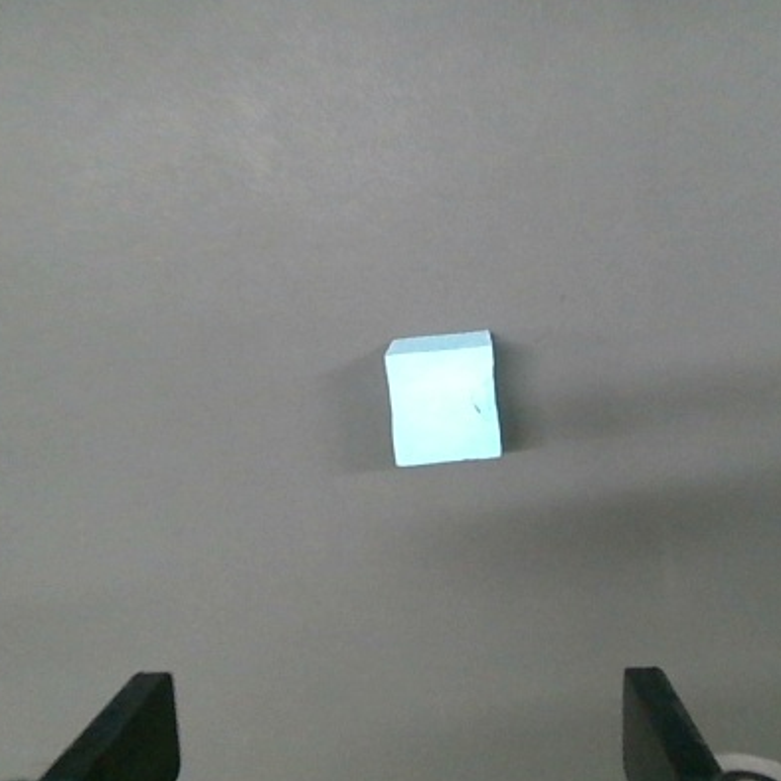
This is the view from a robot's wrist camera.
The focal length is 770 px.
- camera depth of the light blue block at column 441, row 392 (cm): 41
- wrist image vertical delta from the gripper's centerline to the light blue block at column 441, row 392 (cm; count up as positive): 6
